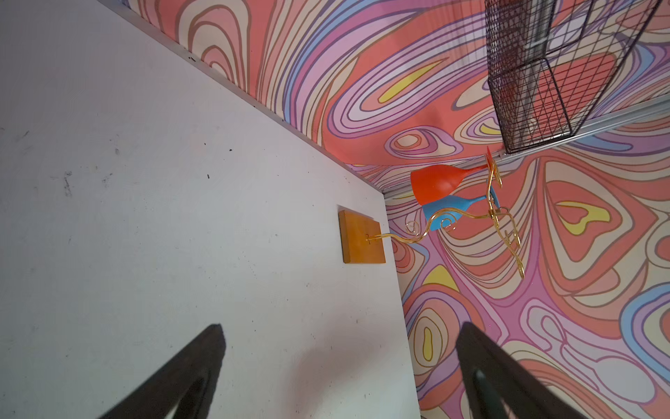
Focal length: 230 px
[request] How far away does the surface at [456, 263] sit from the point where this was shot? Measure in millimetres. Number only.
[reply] 785
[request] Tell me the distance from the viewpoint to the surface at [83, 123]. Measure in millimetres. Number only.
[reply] 230
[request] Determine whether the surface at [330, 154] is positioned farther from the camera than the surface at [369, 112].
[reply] Yes.
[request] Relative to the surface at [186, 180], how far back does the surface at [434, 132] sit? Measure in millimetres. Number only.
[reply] 362
